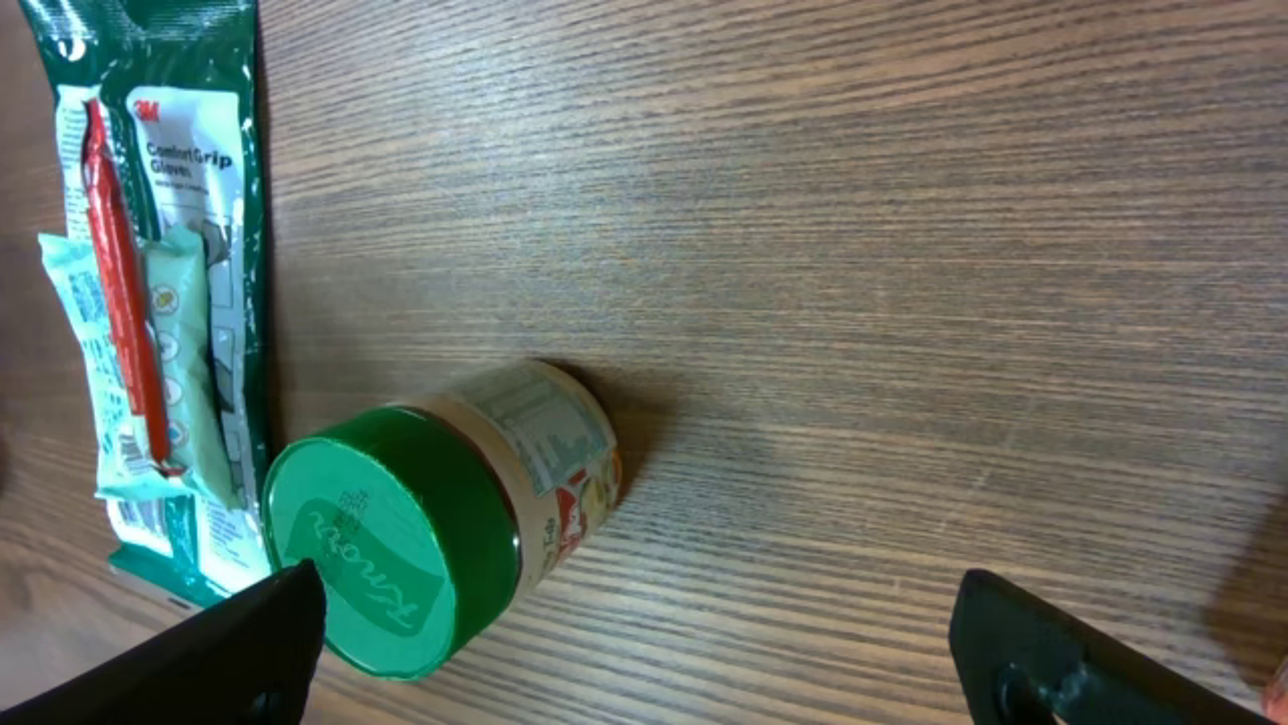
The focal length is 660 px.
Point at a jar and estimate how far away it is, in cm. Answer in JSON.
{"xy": [439, 496], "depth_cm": 14.7}
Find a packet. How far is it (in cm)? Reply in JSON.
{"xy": [149, 57], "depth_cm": 26.6}
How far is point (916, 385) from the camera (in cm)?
17.0
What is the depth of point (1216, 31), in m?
0.13
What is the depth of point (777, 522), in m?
0.20
